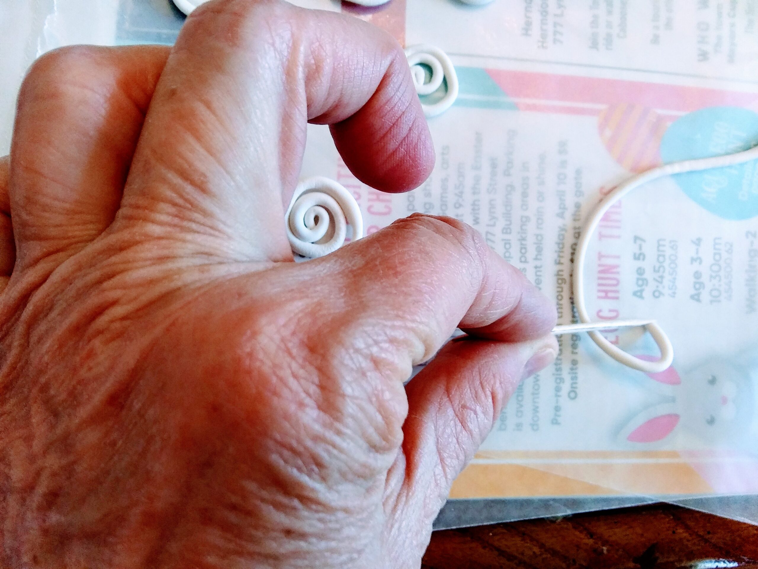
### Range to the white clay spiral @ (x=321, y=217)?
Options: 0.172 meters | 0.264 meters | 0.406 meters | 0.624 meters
0.172 meters

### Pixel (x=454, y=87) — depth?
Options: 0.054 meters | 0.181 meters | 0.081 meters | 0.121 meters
0.181 meters

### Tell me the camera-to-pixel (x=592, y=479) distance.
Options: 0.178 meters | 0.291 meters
0.178 meters

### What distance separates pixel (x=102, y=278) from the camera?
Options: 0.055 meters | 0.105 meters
0.105 meters

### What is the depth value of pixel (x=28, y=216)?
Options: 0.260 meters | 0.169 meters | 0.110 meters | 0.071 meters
0.110 meters

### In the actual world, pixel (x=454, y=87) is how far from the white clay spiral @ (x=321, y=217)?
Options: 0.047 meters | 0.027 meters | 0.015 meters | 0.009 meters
0.047 meters

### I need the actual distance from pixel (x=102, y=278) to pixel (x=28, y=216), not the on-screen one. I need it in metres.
0.017 meters

